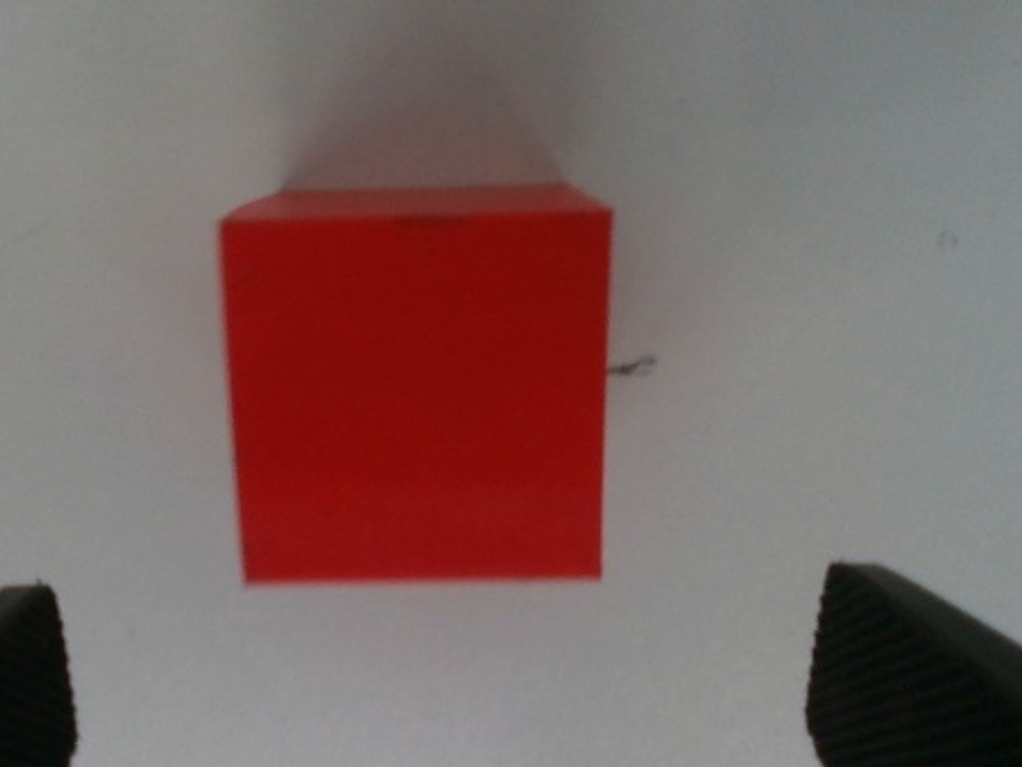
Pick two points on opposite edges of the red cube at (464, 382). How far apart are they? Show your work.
Physical size ~ 4.8 cm
Edges: (229, 386), (602, 381)
Size in the image = sqrt((602 - 229)**2 + (386 - 381)**2) = 373 px
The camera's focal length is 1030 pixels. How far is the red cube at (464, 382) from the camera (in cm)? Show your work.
Distance = focal length * physical size / size in the image = 1030 * 4.8 / 373 = 13.3 cm
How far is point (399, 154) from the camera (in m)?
0.175
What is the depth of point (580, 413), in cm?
13.4
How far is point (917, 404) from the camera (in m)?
0.184
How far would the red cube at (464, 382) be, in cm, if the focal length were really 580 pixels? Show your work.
Distance = focal length * physical size / size in the image = 580 * 4.8 / 373 = 7.5 cm
